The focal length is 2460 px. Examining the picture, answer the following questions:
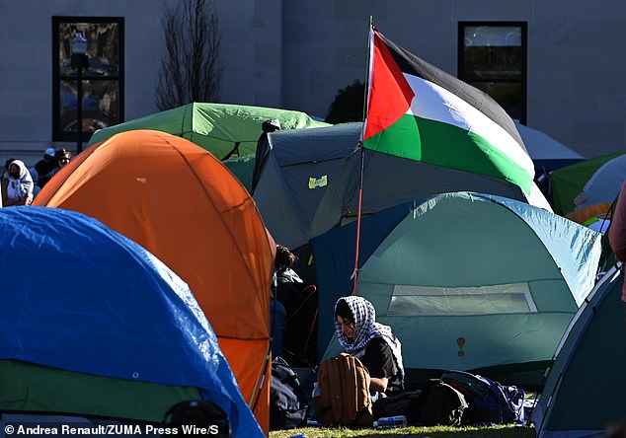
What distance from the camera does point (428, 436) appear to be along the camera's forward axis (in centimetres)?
1436

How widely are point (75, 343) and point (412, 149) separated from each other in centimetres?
796

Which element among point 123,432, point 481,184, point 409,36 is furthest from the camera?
point 409,36

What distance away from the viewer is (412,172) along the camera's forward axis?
22.5 metres

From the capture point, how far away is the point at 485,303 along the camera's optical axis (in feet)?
59.2

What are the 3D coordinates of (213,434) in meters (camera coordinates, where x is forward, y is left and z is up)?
(7.53, 0.30, -0.66)

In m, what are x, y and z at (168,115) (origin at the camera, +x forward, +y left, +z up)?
(32.34, 1.90, 1.36)

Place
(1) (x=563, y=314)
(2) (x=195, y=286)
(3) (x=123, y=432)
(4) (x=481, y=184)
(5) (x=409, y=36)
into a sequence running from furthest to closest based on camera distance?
1. (5) (x=409, y=36)
2. (4) (x=481, y=184)
3. (1) (x=563, y=314)
4. (2) (x=195, y=286)
5. (3) (x=123, y=432)

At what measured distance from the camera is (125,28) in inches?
1706

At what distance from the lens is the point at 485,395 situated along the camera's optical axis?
15.5 meters

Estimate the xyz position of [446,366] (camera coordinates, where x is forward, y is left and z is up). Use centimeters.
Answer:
(1747, -95, -105)

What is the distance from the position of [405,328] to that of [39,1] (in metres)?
26.3

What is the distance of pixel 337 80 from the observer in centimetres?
4487

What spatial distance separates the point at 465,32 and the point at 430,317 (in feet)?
91.6

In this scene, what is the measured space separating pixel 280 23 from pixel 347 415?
28.7 metres

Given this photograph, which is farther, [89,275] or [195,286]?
[195,286]

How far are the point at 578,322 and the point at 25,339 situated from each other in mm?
4743

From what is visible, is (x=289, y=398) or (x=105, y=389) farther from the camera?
(x=289, y=398)

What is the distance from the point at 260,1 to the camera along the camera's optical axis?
43125 millimetres

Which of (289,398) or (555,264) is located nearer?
(289,398)

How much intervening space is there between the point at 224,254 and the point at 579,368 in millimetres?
2324

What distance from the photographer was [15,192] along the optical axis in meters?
30.9

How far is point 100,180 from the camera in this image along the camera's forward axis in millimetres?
15820
